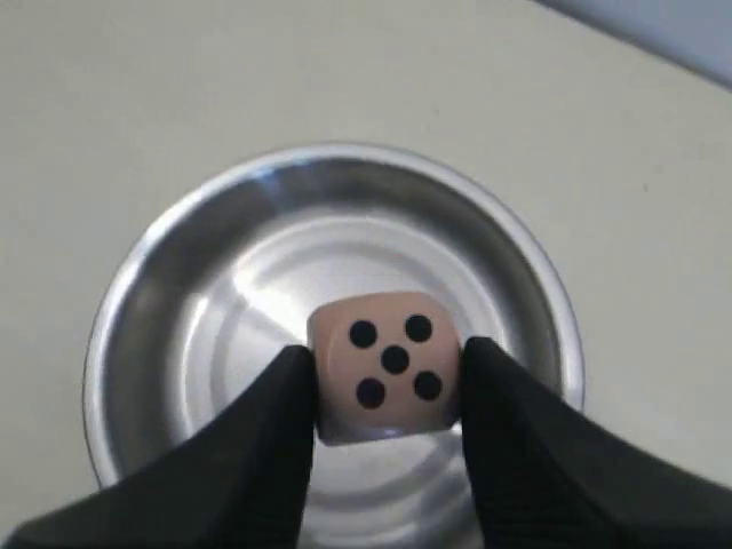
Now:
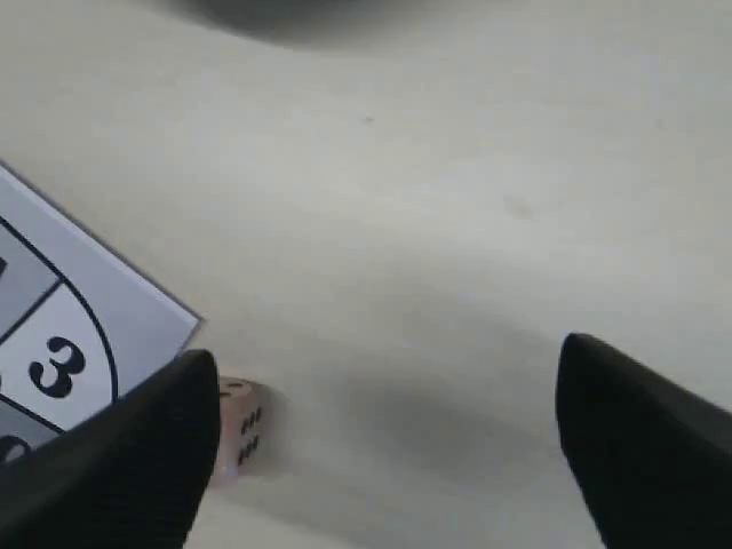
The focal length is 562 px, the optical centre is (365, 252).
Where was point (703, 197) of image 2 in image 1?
out of view
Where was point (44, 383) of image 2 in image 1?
out of view
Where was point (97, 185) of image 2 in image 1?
out of view
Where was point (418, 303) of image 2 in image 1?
out of view
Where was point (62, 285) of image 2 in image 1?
out of view
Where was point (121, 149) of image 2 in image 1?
out of view
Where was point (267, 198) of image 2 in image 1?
out of view
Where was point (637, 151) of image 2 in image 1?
out of view
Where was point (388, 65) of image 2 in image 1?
out of view
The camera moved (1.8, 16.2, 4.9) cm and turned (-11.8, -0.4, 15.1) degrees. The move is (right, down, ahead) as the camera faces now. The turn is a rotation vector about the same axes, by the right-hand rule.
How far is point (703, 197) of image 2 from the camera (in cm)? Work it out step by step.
Same point in image 1: out of view, so can't triangulate
Depth by eye ≈ 18.1 cm
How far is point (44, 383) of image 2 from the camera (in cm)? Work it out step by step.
Same point in image 1: out of view, so can't triangulate
Depth by eye ≈ 21.0 cm
